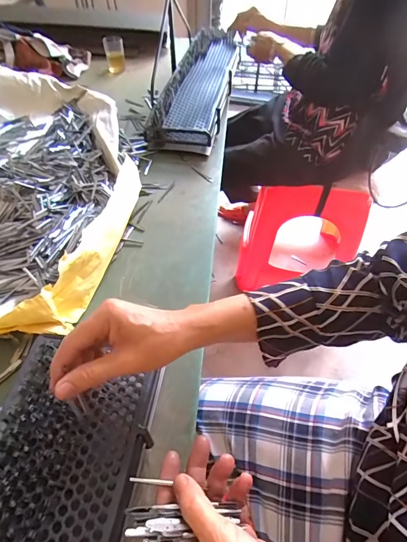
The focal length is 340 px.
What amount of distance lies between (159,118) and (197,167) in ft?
0.451

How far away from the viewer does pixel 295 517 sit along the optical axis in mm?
371

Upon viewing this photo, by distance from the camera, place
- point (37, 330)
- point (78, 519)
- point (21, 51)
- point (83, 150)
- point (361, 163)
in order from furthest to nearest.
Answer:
point (21, 51)
point (361, 163)
point (83, 150)
point (37, 330)
point (78, 519)

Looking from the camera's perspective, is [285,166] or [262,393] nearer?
[262,393]

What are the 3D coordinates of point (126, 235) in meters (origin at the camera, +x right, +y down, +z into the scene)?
(-0.136, -0.064, 0.602)

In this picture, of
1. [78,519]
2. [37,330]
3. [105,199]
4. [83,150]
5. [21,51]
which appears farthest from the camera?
[21,51]

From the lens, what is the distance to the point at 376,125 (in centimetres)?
82.3

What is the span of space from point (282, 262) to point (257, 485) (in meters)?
1.087

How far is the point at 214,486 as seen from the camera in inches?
11.13

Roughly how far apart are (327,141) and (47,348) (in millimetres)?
743

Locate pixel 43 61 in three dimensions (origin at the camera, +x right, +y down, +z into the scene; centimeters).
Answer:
(-50.5, -66.4, 106.8)

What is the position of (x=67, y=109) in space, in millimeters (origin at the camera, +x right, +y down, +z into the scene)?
(-355, -421, 880)

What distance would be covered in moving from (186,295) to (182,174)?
31.8cm

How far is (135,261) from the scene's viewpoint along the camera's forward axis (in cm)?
56.6

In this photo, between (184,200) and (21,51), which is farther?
(21,51)

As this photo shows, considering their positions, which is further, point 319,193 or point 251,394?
point 319,193

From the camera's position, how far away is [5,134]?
82.6 centimetres

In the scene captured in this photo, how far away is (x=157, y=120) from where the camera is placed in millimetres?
743

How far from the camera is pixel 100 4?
165.6 cm

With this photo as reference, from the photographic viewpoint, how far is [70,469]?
1.017ft

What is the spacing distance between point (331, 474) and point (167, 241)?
413mm

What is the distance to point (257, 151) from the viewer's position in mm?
927

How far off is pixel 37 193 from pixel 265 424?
54.4 centimetres
